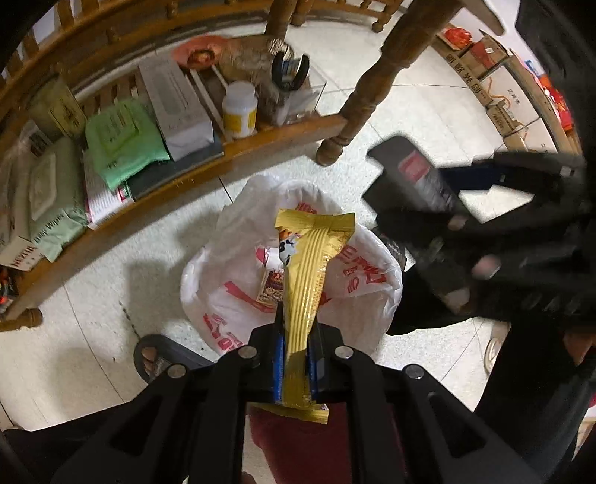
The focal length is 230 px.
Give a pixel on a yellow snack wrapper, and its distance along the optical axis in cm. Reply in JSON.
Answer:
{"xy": [305, 275], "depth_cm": 9.0}

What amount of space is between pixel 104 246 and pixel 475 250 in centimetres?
59.9

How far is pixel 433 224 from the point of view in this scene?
81 mm

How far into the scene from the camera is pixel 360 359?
7.2 centimetres

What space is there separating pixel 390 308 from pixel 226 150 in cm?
32.3

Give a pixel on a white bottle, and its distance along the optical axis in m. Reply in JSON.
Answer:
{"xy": [241, 111], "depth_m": 0.260}

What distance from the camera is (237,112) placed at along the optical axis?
0.855 feet

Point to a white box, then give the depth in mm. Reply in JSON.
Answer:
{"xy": [175, 101], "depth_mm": 236}

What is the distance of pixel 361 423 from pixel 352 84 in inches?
35.13

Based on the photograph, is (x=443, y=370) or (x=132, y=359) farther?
(x=443, y=370)

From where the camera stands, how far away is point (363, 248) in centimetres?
30.1

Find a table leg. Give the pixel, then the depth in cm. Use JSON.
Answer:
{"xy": [368, 92], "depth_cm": 30.3}

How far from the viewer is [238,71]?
301mm

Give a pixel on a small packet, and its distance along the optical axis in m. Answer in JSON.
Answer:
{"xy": [271, 286], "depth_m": 0.433}

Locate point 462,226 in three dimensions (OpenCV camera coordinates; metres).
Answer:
(0.059, -0.008, 0.065)

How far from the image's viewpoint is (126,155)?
21.9 centimetres

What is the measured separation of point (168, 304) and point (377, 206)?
0.450 metres

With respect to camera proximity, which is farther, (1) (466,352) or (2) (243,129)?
(1) (466,352)

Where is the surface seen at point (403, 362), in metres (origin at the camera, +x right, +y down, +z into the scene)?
(0.300, 0.313, 0.532)

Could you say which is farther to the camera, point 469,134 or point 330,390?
point 469,134

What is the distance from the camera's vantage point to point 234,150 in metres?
0.314

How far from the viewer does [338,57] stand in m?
0.663
